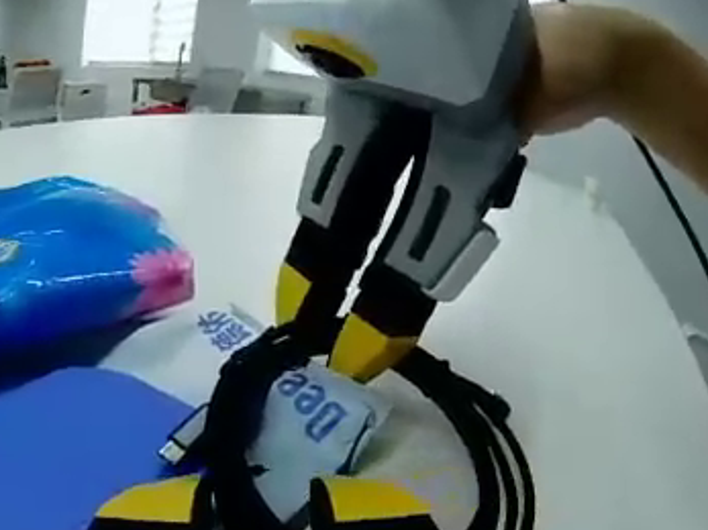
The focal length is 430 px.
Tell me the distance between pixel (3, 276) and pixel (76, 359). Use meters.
0.045 meters
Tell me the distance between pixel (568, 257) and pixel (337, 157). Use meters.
0.442 meters
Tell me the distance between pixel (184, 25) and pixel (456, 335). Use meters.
3.370 meters
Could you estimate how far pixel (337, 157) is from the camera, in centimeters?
17.7 centimeters
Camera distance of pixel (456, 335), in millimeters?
270 millimeters
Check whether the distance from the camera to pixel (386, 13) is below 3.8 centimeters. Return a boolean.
false
